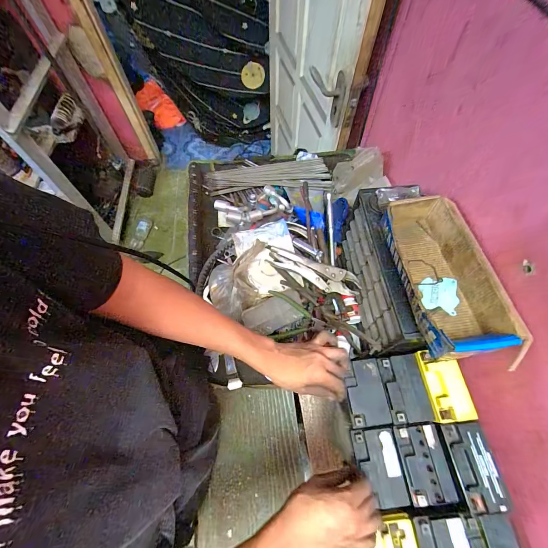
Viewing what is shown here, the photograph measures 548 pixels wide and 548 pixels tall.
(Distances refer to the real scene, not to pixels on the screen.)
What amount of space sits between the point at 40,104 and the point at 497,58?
1599 mm

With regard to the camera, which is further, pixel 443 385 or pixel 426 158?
pixel 426 158

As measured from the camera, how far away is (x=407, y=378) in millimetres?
497

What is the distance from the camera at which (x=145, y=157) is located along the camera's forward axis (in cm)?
172.3

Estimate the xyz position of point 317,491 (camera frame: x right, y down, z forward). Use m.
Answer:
(0.057, 0.289, 0.373)

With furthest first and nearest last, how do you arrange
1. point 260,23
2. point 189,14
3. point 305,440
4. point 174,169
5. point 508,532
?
point 174,169
point 189,14
point 260,23
point 305,440
point 508,532

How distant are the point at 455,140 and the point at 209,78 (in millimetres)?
1572

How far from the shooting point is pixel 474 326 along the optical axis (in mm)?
414

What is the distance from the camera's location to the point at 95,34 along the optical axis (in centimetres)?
121.2

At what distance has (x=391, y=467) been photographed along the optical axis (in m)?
0.458

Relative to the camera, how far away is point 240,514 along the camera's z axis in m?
0.498

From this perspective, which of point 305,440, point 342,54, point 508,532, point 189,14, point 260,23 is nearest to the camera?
point 508,532

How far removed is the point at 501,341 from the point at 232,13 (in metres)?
1.658

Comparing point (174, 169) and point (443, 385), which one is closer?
point (443, 385)

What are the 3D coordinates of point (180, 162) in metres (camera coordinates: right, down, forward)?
(-0.635, -0.749, 1.895)

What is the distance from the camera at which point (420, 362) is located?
499 mm

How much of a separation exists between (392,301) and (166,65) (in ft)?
5.795

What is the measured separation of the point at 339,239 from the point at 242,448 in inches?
19.66

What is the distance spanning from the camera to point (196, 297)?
424mm

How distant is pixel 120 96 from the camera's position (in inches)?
57.36

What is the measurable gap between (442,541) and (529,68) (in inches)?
25.67

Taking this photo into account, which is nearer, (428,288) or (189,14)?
(428,288)

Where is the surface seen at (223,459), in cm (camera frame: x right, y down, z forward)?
(-9.7, 35.4, 53.5)
